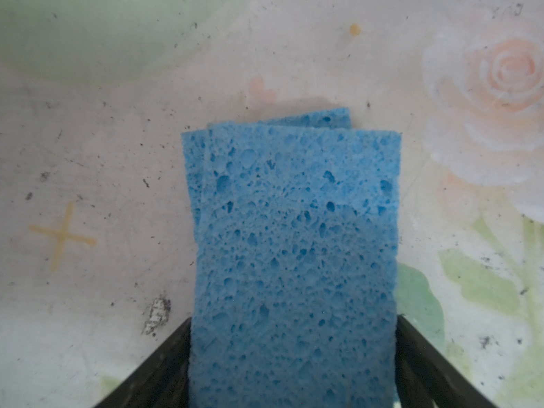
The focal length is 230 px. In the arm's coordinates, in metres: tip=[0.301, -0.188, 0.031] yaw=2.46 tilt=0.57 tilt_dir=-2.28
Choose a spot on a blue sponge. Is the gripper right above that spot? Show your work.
Blue sponge: pixel (294, 317)
Where the gripper would land: (294, 333)
Error right in the image ~ 0.000 m
Error up in the image ~ 0.010 m
Image right, in the arm's axes = (cos(yaw), sin(yaw)) = (cos(2.46), sin(2.46)) = (-0.777, 0.630)
Image up, in the arm's axes = (-sin(yaw), cos(yaw)) = (-0.630, -0.777)
Move = error right * image right + error up * image up = 0.000 * (-0.777, 0.630) + 0.010 * (-0.630, -0.777) = (-0.006, -0.008) m
New position = tip + move = (0.301, -0.188) + (-0.006, -0.008) = (0.295, -0.196) m
Length of the move = sqrt((-0.006)**2 + (-0.008)**2) = 0.010 m
Lined up (within 0.02 m)? 0.010 < 0.02, so yes
